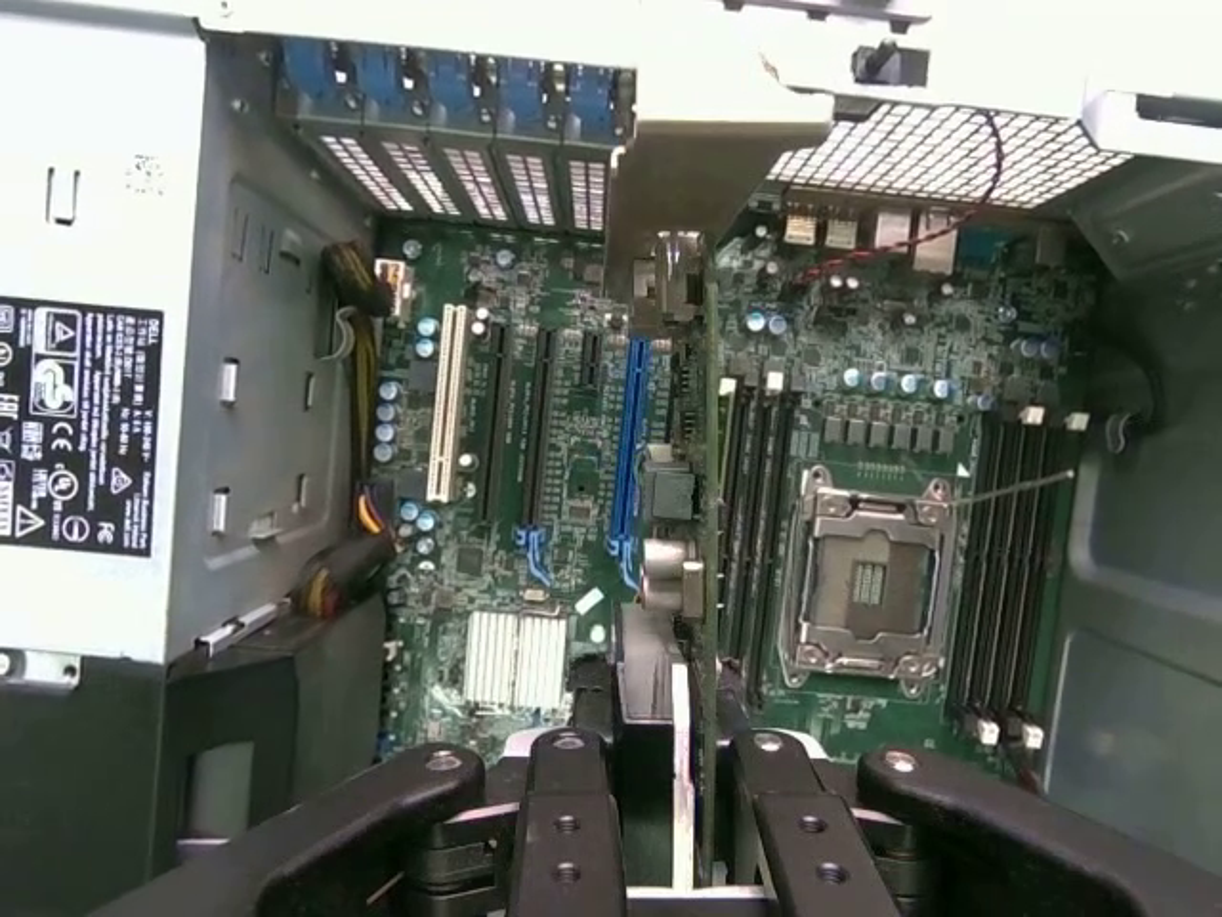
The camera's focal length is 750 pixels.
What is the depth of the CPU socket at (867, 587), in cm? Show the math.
Physical span ≈ 8.3 cm
Endpoints: (857, 675), (878, 494)
Span in the image = sqrt((878 - 857)^2 + (675 - 494)^2) = 182 px
Depth = focal length * physical span / span in the image = 750 * 8.3 / 182 = 34.2 cm
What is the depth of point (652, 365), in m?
0.34
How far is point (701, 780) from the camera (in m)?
0.11
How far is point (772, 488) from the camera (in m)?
0.34
